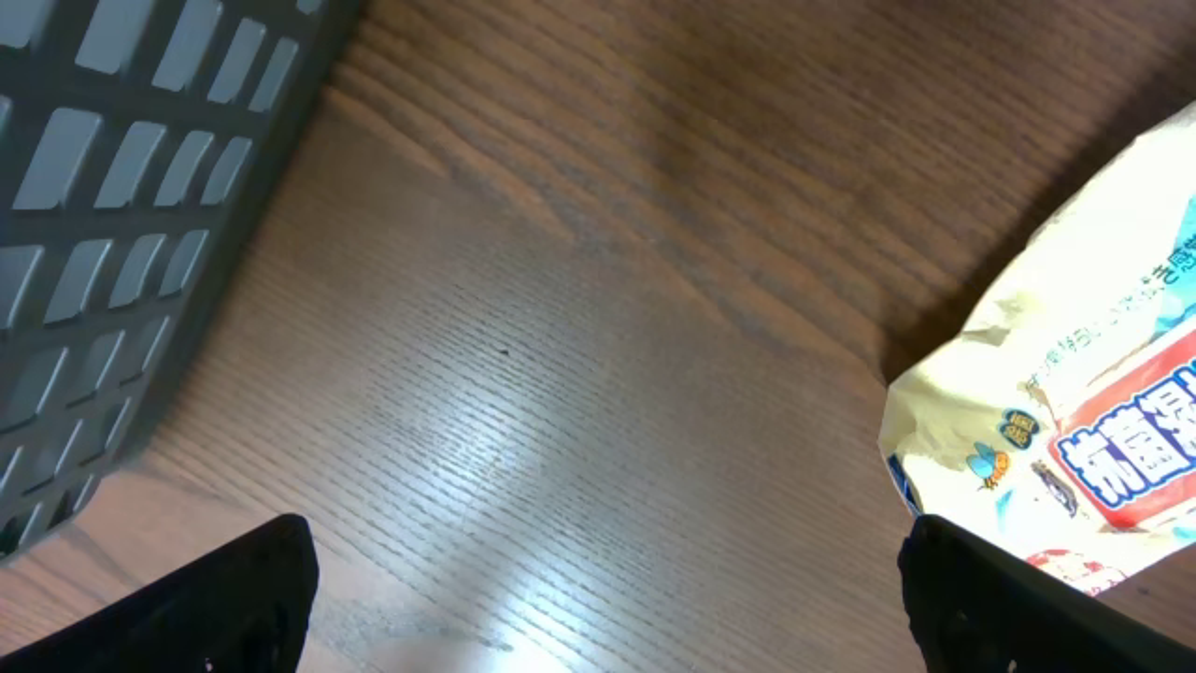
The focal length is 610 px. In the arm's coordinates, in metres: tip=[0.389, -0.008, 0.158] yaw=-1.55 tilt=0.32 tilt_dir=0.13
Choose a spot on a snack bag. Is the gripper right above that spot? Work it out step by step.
Snack bag: at (1039, 423)
Going straight down, the gripper lands at: (614, 364)
Offset right in the picture ≈ 0.159 m
Offset up in the picture ≈ -0.014 m
Picture right, in the arm's axes = (cos(yaw), sin(yaw)) = (cos(-1.55), sin(-1.55)) = (0.021, -1.000)
Picture up, in the arm's axes = (-sin(yaw), cos(yaw)) = (1.000, 0.021)
Move = offset right × picture right + offset up × picture up = 0.159 × (0.021, -1.000) + (-0.014) × (1.000, 0.021) = (-0.011, -0.159) m
New position = tip + move = (0.389, -0.008) + (-0.011, -0.159) = (0.378, -0.167) m
Length of the move = √((-0.011)² + (-0.159)²) = 0.159 m
Lined up (within 0.02 m)? 0.159 ≥ 0.02, so no
